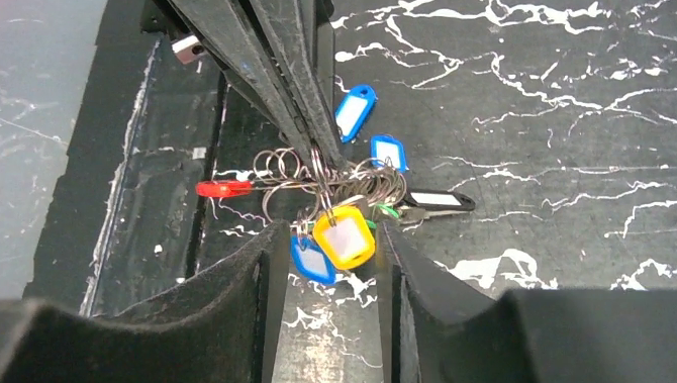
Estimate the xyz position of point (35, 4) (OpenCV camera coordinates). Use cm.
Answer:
(-29.0, -18.0, 42.0)

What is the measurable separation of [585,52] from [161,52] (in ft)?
1.09

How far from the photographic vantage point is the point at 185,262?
0.30 meters

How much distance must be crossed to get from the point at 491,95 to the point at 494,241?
10.3 cm

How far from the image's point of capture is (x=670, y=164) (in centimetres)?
26.0

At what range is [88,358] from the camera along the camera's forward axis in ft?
0.14

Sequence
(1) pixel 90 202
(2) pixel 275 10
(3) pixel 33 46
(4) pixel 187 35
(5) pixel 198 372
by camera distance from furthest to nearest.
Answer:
(3) pixel 33 46 → (1) pixel 90 202 → (4) pixel 187 35 → (2) pixel 275 10 → (5) pixel 198 372

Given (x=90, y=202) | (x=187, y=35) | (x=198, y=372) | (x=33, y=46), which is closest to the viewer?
(x=198, y=372)

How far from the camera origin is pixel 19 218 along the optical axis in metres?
0.34

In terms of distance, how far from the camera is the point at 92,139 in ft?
1.15

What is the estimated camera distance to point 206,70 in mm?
356

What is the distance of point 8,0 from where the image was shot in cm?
43.1

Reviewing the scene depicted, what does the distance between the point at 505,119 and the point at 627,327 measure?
0.921 feet

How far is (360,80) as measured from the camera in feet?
1.06

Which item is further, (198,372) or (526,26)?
(526,26)

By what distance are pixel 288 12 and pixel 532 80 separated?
0.699 feet

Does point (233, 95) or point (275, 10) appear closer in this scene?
point (275, 10)

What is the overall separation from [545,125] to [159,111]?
288mm

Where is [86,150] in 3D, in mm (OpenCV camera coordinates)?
(-197, -33, 347)

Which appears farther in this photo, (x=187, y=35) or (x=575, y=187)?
(x=575, y=187)

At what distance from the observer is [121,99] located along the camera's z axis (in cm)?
35.8

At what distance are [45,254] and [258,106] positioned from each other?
23.2 centimetres

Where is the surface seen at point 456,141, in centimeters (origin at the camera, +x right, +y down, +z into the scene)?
(7.9, -3.3, 29.1)
